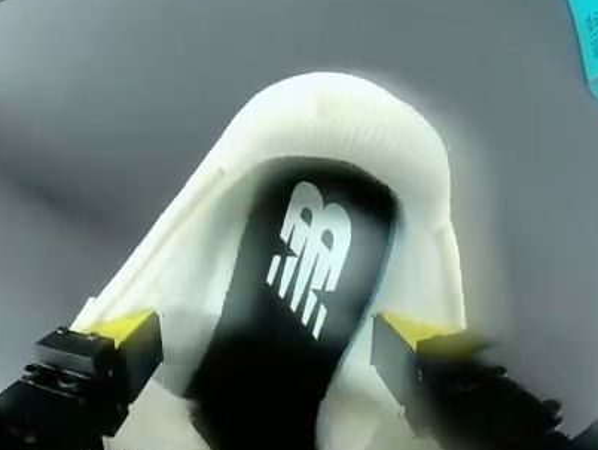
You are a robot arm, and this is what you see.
**Question:** Along the viewing direction, how far away is the spot at pixel column 211, row 108? Answer in a sentence.
**Answer:** Its depth is about 164 mm.

**Question:** What's the depth to the spot at pixel column 11, row 212? Tell me briefly.
**Answer:** Looks like 164 mm.

**Question:** How far is the spot at pixel column 11, row 212 away from the spot at pixel column 211, row 108? Tell me briefly.
**Answer:** Somewhere around 179 mm.

